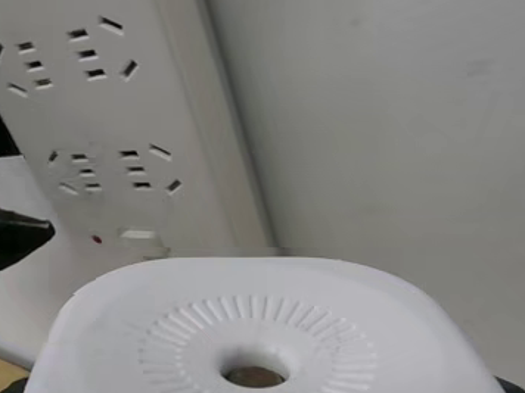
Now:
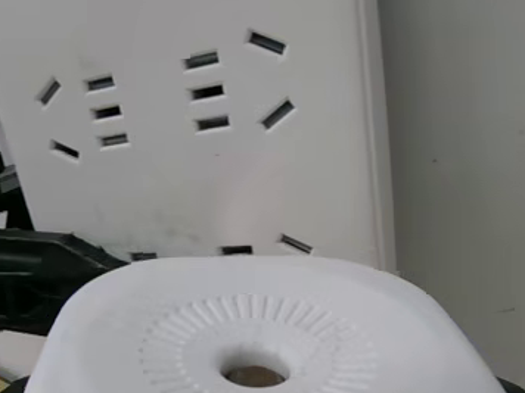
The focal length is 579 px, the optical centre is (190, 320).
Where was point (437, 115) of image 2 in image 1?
[282, 45]
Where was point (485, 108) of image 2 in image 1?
[315, 33]
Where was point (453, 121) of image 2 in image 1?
[295, 49]
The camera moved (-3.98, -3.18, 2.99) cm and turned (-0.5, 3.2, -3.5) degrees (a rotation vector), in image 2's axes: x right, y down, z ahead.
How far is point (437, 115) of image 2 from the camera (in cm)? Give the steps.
Match in image 1: (282, 45)
Lens distortion: small
With the camera's turn undone = (282, 45) rotated by (0.5, -3.2, 3.5) degrees = (266, 46)
Shift in x = 266 - 437 = -171 px
Pixels from centre = 266 - 190 = 76 px
Depth = (focal length * move right - pixels from centre * move ahead) / shift = (579 * (-3.98) - 76 * 2.99) / (-171) = (-2304.42 - 227.24) / (-171) = -2531.66 / (-171) = 14.8 cm
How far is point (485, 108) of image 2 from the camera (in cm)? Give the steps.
Match in image 1: (315, 33)
Lens distortion: too large to triangulate
Depth: about 14.0 cm
